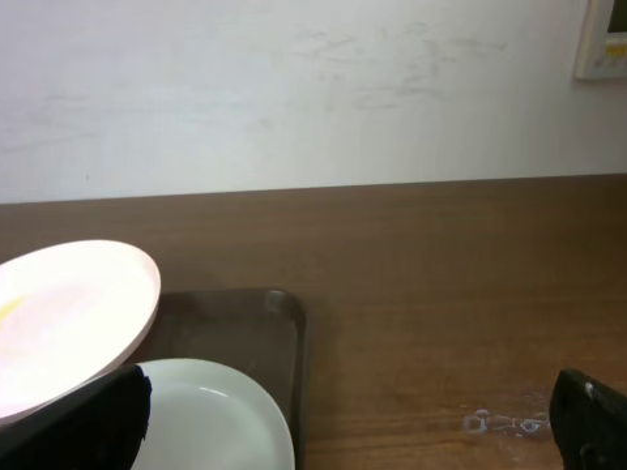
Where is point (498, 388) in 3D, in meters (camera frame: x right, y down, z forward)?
(0.133, 0.110, 0.293)

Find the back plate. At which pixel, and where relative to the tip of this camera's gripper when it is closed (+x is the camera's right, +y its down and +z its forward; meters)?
[45, 328], offset (-0.243, 0.048, 0.296)

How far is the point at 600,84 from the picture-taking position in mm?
540

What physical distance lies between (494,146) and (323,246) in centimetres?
30.5

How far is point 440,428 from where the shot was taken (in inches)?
10.63

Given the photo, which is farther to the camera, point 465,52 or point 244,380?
point 465,52

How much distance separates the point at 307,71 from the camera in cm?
54.9

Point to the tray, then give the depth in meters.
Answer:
(261, 332), 0.363 meters

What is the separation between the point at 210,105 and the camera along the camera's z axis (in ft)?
1.891

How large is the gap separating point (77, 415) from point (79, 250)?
39.4cm

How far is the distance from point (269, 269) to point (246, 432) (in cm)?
19.6

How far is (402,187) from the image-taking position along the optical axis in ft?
2.009

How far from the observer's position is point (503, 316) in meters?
0.356

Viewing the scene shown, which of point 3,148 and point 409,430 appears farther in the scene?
point 3,148

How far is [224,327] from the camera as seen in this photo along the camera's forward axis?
374mm

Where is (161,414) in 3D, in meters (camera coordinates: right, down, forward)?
(-0.104, 0.123, 0.299)

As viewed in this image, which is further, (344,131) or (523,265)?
(344,131)

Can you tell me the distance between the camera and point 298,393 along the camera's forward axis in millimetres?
305

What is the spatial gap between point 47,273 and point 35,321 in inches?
1.83
